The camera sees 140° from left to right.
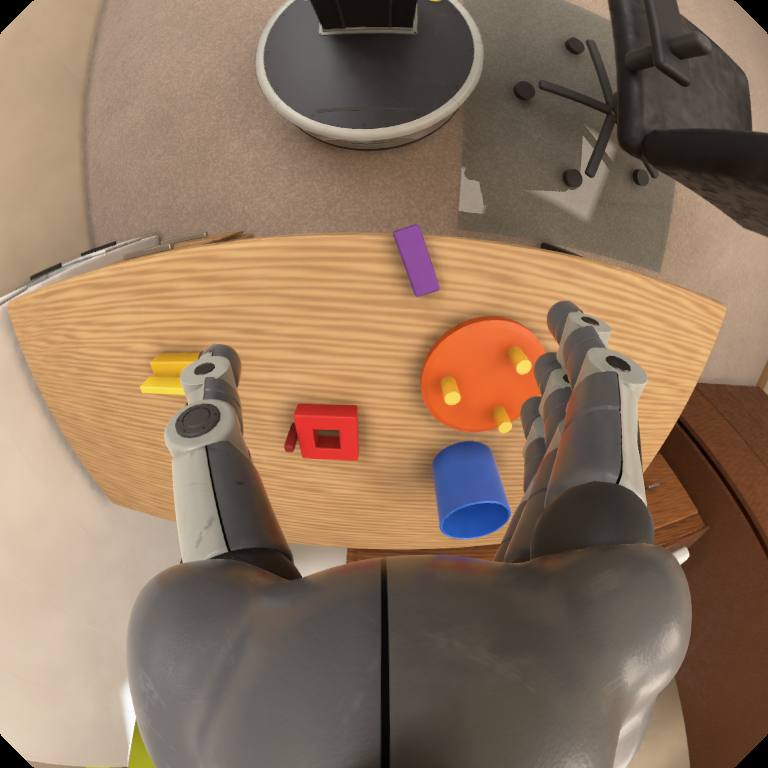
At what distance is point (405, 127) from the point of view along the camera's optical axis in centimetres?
58.6

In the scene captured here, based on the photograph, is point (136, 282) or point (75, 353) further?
point (75, 353)

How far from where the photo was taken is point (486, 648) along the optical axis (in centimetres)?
2.0

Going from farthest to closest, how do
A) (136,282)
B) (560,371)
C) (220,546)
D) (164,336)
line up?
(164,336) → (136,282) → (560,371) → (220,546)

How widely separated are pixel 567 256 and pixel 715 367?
84.72 inches

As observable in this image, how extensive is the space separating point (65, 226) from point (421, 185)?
1482mm

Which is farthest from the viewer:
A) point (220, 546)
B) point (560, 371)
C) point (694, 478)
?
point (694, 478)

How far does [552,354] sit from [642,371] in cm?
7.6

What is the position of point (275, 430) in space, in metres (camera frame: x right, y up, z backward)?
(-0.175, -0.075, -0.482)

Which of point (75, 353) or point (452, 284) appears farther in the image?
point (75, 353)

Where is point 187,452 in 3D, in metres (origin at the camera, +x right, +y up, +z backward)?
(-0.062, -0.021, -0.083)

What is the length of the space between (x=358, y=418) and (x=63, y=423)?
0.804m

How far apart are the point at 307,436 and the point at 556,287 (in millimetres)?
401

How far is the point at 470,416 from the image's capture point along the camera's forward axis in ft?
1.426

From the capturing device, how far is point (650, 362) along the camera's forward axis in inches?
15.79

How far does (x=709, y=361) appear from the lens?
120.7 centimetres

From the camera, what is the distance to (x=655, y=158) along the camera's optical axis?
1.041 feet

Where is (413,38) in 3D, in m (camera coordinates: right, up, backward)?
(0.073, 0.858, -0.431)

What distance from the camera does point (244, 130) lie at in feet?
2.448

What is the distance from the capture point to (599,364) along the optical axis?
0.080 meters

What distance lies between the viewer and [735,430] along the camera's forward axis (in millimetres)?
842

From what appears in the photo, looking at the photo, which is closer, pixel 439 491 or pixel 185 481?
pixel 185 481

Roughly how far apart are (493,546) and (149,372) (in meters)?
0.886
